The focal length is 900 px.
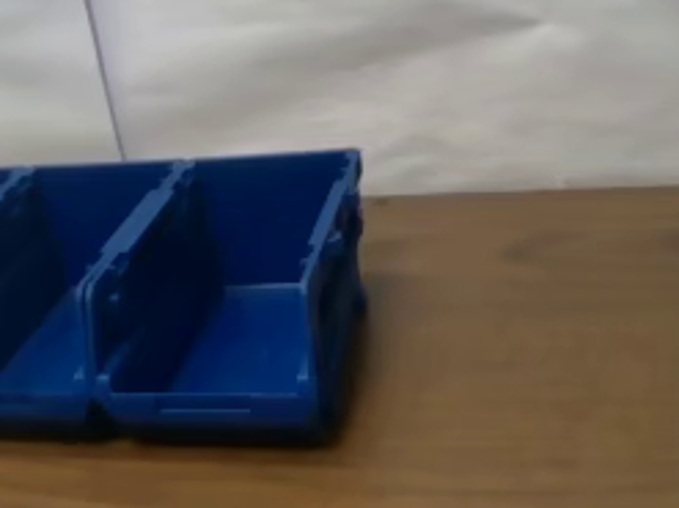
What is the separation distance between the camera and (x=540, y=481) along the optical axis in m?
0.356

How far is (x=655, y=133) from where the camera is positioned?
567 millimetres

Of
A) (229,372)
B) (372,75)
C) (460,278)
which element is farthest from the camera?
(372,75)

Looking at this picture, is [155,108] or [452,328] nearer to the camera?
[452,328]

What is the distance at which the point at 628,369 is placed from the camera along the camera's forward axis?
0.416 meters

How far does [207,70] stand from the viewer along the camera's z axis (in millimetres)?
592

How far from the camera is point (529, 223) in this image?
0.559 meters

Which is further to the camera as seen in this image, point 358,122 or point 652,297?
point 358,122

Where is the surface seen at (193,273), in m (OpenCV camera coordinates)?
(-0.077, 0.011, 0.476)

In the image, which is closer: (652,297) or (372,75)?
(652,297)

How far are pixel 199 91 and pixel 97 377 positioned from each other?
0.273 meters

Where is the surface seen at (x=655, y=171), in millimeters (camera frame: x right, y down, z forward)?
(198, -51, 578)

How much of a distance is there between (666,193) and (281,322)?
26.5 cm

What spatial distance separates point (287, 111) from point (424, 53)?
97 mm

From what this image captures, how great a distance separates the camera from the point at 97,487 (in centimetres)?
38.0

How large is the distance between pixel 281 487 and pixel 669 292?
0.234m

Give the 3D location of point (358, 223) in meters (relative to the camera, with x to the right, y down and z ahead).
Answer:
(0.009, -0.015, 0.457)

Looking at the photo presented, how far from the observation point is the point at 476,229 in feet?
1.847

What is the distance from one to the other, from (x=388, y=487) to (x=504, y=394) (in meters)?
0.080

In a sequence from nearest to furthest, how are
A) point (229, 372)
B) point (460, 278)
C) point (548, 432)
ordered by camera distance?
point (548, 432) < point (229, 372) < point (460, 278)

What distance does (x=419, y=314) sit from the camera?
1.578ft

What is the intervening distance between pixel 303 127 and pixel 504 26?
0.142m

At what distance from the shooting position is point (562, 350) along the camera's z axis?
1.429ft
